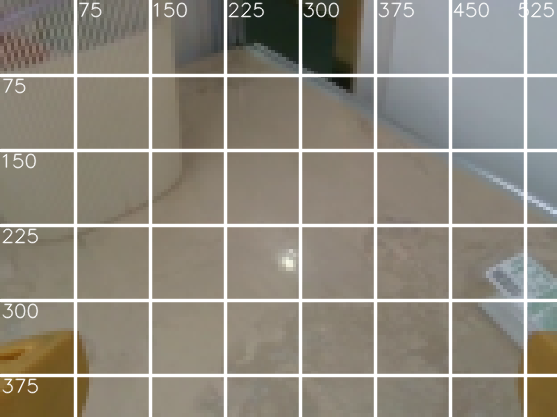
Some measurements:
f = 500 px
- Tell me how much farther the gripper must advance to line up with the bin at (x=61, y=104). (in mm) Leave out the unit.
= 334
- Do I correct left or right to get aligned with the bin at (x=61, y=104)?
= left
